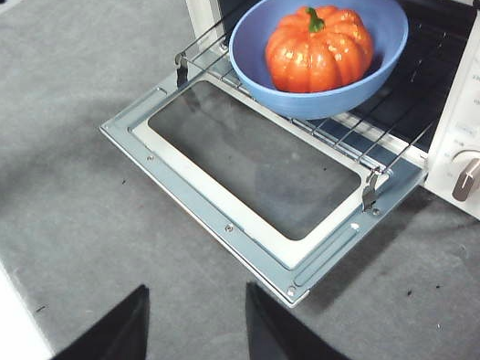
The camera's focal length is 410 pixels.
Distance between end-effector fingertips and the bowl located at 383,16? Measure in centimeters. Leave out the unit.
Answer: 27.7
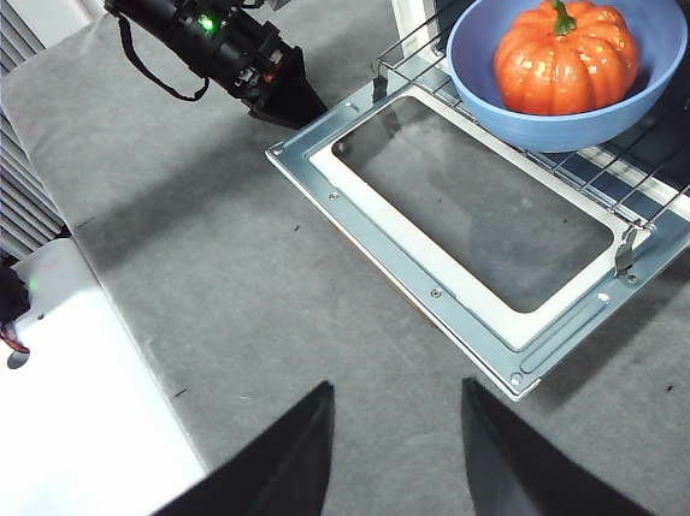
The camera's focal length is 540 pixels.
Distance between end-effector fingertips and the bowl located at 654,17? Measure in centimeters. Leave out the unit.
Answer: 27.9
